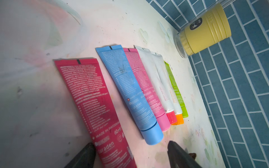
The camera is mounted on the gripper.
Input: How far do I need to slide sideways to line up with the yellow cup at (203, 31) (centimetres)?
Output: 25.6 to the right
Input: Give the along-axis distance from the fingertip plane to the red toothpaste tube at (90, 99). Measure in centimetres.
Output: 2.1
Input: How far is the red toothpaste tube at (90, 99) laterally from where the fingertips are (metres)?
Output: 0.044 to the left
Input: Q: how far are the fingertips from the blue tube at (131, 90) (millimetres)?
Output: 62
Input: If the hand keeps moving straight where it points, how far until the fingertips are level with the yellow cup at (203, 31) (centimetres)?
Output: 32.1
